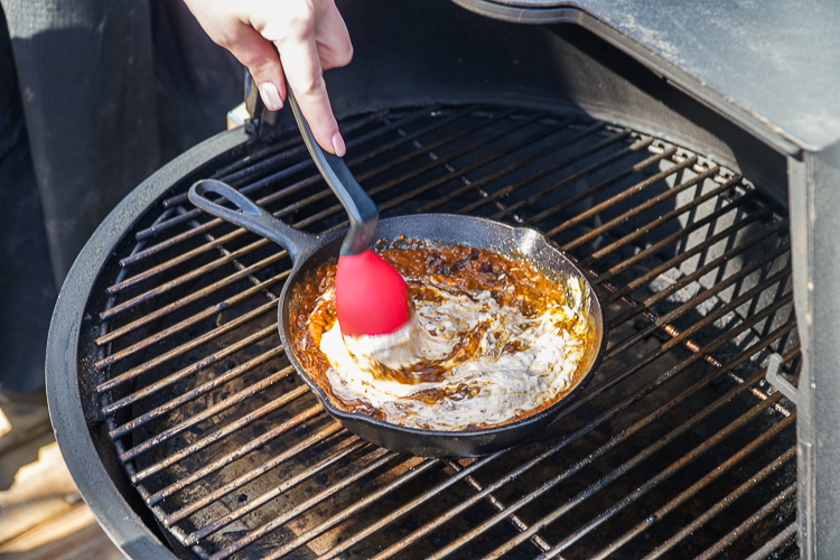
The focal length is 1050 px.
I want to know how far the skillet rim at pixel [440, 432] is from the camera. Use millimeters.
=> 730 millimeters
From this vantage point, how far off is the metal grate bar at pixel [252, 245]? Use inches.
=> 39 inches
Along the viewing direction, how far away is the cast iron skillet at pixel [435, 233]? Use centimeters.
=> 94 centimeters
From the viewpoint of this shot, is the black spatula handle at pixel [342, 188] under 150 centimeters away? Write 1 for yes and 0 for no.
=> 1
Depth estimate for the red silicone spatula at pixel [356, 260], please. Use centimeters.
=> 83 centimeters
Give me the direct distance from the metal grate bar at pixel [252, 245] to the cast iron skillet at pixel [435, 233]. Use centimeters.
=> 18 centimeters
